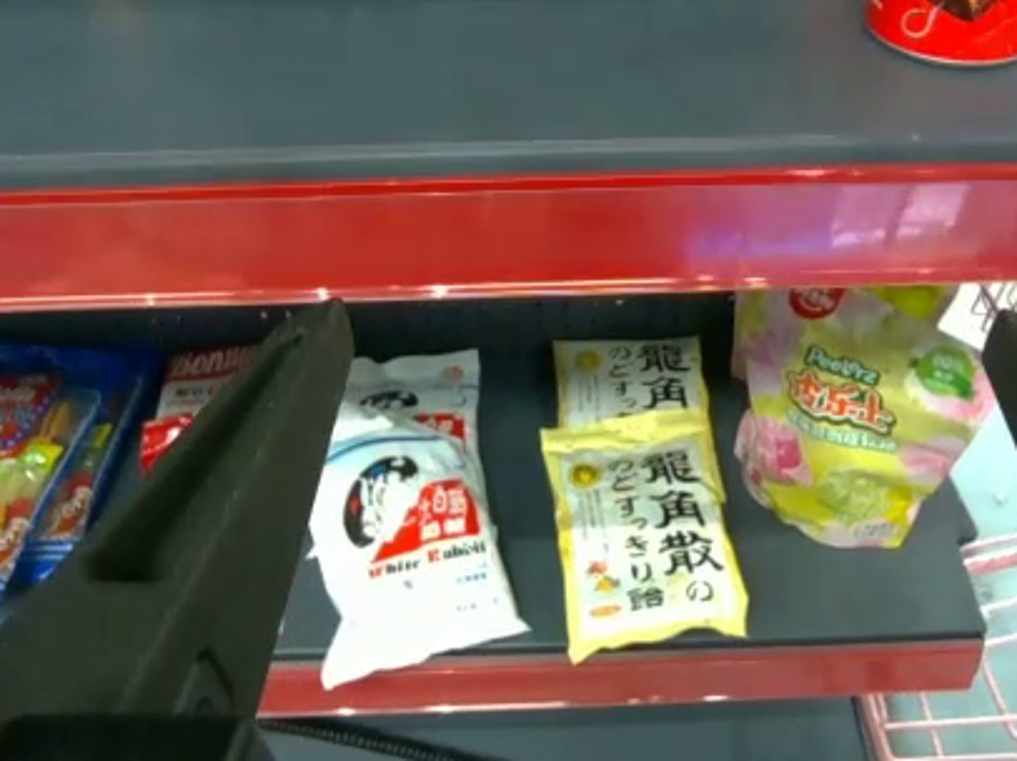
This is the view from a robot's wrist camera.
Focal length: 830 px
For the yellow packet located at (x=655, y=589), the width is 11.7 cm.
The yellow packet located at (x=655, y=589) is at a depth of 55.2 cm.
